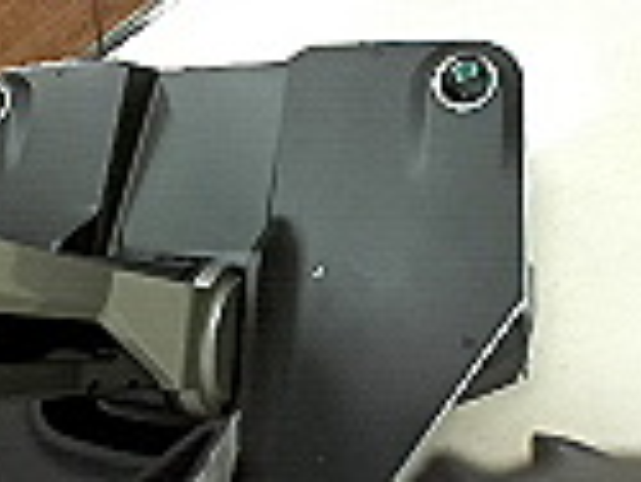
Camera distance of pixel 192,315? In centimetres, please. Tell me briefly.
It's roughly 32.2 centimetres from the lens.

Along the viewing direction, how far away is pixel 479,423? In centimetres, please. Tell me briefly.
About 62.9 centimetres from the camera.

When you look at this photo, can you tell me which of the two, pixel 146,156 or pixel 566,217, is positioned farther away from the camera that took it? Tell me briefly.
I think pixel 566,217.

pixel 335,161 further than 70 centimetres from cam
No

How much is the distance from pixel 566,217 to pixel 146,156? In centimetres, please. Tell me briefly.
Approximately 55.1 centimetres.

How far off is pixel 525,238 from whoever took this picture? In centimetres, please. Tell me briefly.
About 39.5 centimetres.

